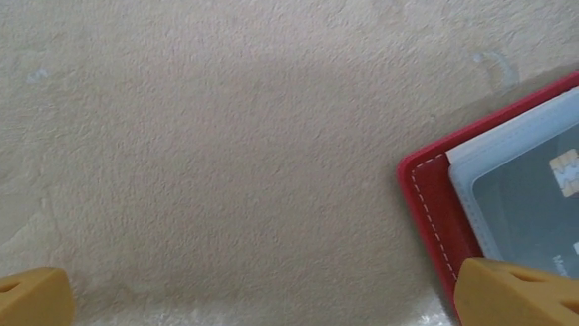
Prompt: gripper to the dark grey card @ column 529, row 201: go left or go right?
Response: Right.

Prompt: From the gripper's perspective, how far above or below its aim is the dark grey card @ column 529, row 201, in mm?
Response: Up: 13 millimetres.

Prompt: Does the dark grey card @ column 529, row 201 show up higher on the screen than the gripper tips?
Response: Yes.

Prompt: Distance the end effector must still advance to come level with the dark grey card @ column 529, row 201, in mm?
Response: 14 millimetres.

